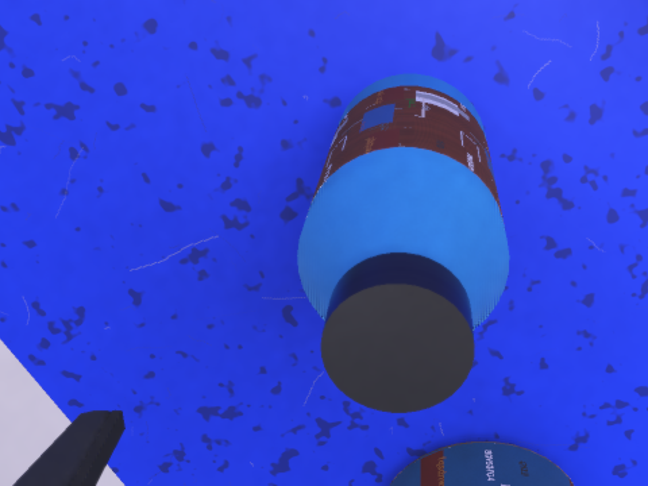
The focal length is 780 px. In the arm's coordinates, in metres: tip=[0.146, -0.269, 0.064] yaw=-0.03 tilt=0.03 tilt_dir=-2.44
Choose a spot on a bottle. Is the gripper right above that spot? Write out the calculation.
Bottle: at (404, 245)
Spot straight below the gripper: (407, 381)
Offset right in the image ≈ -0.001 m
Offset up in the image ≈ 0.022 m
Image right, in the arm's axes = (cos(yaw), sin(yaw)) = (cos(-0.03), sin(-0.03)) = (1.000, -0.030)
Image up, in the arm's axes = (-sin(yaw), cos(yaw)) = (0.030, 1.000)
Move = offset right · image right + offset up · image up = -0.001 · (1.000, -0.030) + 0.022 · (0.030, 1.000) = (0.000, 0.022) m
Target = tip + move = (0.146, -0.269) + (0.000, 0.022) = (0.146, -0.247) m
Length of the move = √(0.000² + 0.022²) = 0.022 m
Lined up (within 0.02 m)? 0.022 ≥ 0.02, so no
